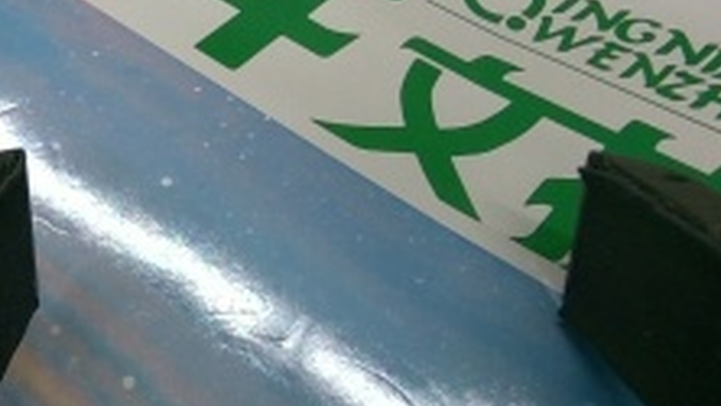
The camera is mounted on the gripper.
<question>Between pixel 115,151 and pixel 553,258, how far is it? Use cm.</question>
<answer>7 cm</answer>
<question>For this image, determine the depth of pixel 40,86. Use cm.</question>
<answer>12 cm</answer>
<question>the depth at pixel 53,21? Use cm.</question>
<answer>12 cm</answer>
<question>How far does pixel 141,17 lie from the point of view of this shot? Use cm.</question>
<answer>13 cm</answer>
